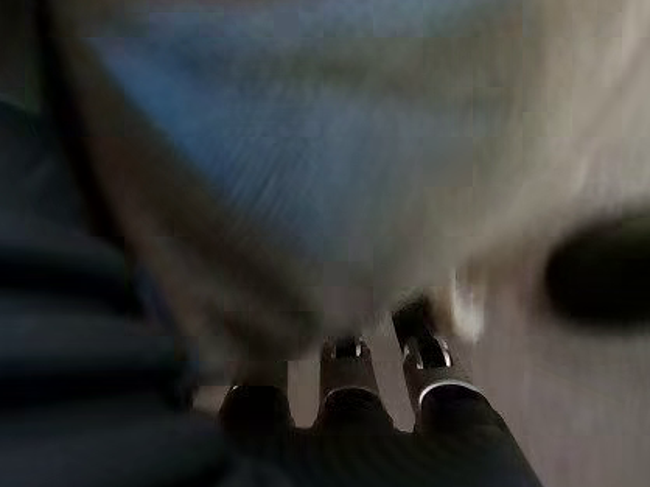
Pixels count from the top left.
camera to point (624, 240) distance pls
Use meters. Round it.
0.32
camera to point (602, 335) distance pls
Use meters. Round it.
0.33
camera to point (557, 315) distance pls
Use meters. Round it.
0.34
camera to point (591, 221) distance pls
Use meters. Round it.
0.33
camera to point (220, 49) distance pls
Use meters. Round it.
0.06
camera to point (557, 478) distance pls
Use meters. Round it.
0.34
